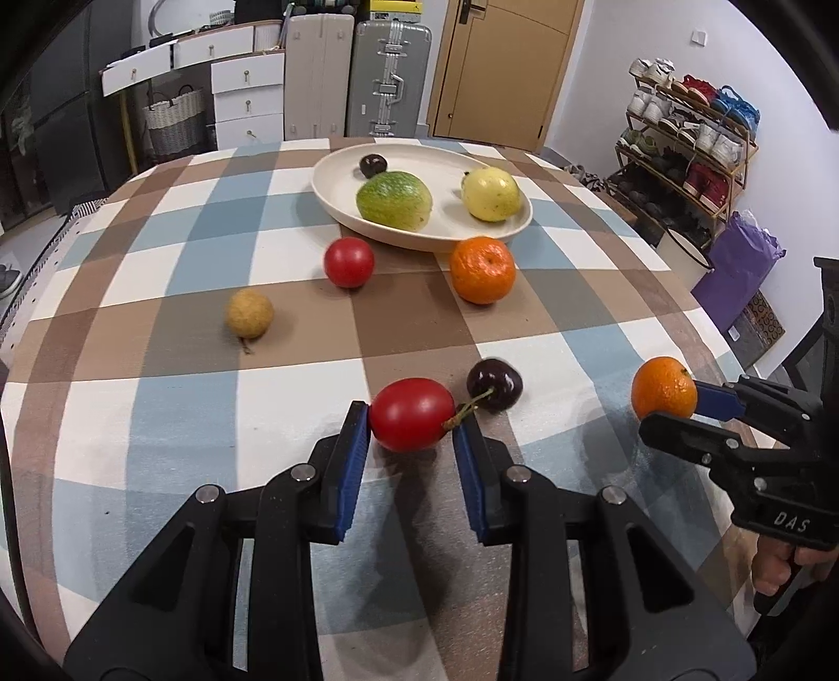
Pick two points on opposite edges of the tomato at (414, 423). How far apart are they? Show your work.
Actual size: about 2.6 cm
Endpoints: (403, 379), (421, 449)
Size in pixels = sqrt((421 - 403)^2 + (449 - 379)^2) = 72 px
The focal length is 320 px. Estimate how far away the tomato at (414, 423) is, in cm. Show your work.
Depth = focal length * actual size / size in pixels = 320 * 2.6 / 72 = 11.6 cm
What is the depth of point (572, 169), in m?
1.58
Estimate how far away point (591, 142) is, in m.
1.64
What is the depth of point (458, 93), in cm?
166.4
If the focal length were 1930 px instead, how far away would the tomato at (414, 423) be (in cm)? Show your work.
Depth = focal length * actual size / size in pixels = 1930 * 2.6 / 72 = 69.7 cm
